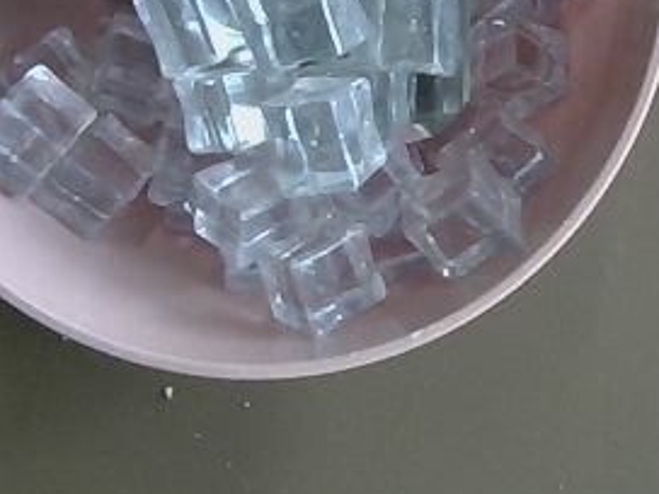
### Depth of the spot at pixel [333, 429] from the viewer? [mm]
approx. 369 mm

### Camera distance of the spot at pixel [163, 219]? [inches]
approx. 13.2 in

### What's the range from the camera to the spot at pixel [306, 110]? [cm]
approx. 26.8 cm

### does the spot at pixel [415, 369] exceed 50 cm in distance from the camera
no

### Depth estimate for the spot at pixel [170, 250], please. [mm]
approx. 327 mm

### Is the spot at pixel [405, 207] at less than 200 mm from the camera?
no

